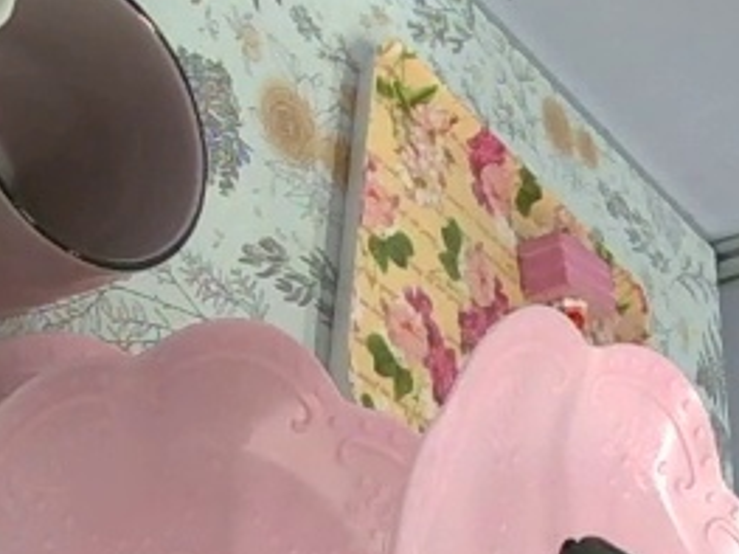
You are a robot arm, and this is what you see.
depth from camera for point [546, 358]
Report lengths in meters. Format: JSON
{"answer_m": 0.214}
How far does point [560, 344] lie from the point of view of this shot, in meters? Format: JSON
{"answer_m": 0.218}
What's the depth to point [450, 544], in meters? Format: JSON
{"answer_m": 0.179}
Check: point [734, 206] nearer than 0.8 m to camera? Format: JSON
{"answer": false}
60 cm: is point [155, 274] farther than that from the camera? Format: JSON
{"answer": false}
